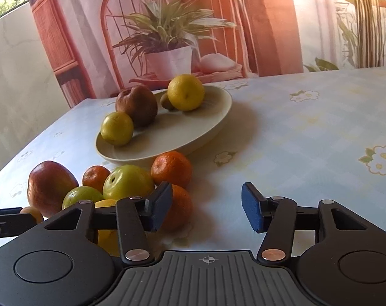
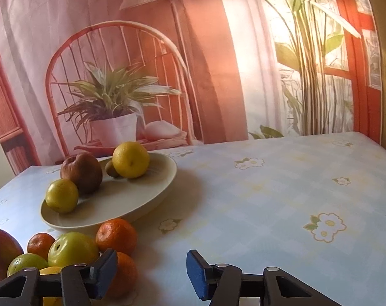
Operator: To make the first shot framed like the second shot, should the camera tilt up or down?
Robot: up
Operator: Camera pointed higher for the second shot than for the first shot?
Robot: yes
